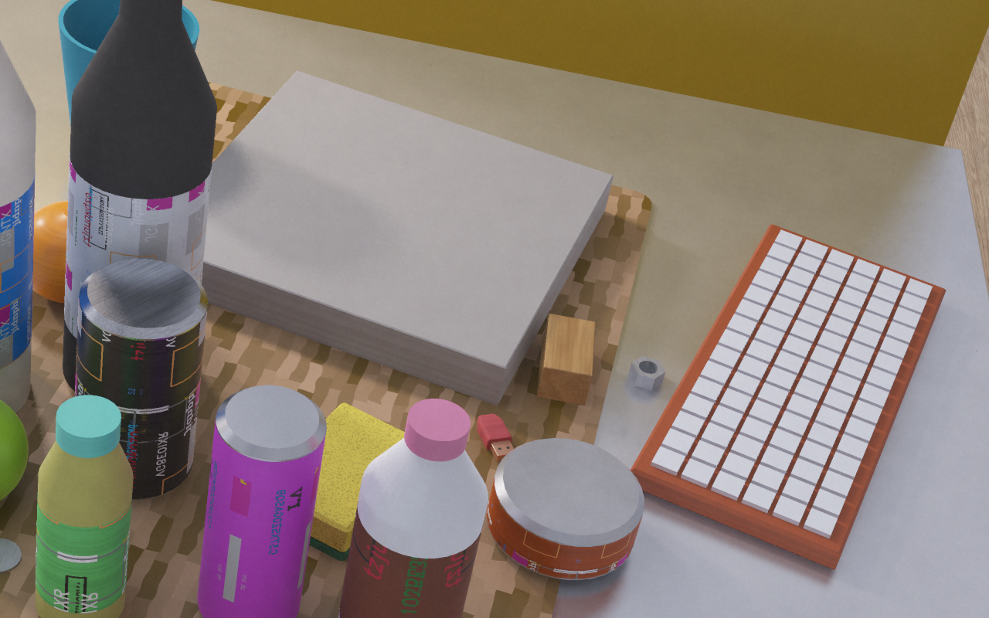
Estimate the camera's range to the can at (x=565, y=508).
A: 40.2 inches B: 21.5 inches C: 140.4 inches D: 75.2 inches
A: 40.2 inches

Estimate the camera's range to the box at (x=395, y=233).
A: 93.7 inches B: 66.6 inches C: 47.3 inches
C: 47.3 inches

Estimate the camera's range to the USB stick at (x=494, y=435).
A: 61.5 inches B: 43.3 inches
B: 43.3 inches

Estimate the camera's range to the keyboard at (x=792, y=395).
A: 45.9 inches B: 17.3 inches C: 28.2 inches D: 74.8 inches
A: 45.9 inches

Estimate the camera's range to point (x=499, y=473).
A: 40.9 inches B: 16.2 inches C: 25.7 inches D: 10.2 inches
A: 40.9 inches

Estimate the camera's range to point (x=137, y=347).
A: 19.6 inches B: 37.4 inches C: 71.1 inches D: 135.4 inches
B: 37.4 inches

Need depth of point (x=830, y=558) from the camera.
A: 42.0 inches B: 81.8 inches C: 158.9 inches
A: 42.0 inches

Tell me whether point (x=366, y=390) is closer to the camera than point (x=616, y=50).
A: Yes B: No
A: Yes

